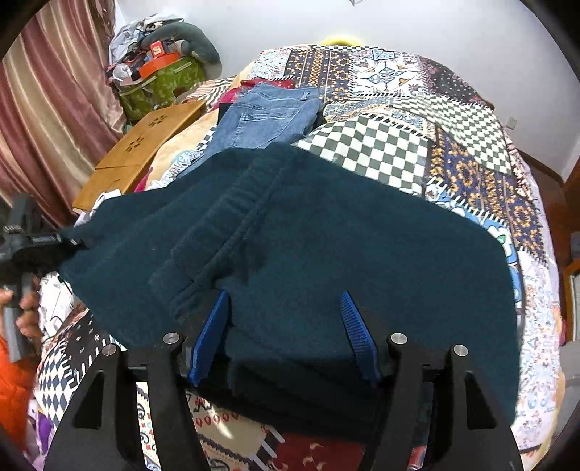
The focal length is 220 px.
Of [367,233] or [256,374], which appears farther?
[367,233]

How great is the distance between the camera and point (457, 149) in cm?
25.1

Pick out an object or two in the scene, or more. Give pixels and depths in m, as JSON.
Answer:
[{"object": "wooden board", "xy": [145, 149], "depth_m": 0.537}, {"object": "checkered quilt", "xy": [381, 149], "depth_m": 0.252}]

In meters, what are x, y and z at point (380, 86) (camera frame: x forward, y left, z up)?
(0.414, -0.236, 0.373)

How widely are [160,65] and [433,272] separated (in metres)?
1.634

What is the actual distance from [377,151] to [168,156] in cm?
41.1

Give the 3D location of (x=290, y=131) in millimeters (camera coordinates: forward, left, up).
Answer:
(278, -9, 147)

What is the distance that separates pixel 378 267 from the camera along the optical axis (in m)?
0.132

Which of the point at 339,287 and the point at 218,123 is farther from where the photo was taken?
the point at 218,123

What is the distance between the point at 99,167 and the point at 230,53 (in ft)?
4.068

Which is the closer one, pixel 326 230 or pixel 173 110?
pixel 326 230

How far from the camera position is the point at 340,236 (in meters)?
0.147

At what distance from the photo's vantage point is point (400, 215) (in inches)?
6.07

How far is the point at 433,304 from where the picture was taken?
0.368 ft

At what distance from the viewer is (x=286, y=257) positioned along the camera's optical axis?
140 millimetres

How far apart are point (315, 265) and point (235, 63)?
1730 millimetres

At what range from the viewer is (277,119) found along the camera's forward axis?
37.1cm

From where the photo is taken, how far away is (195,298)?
0.125 metres
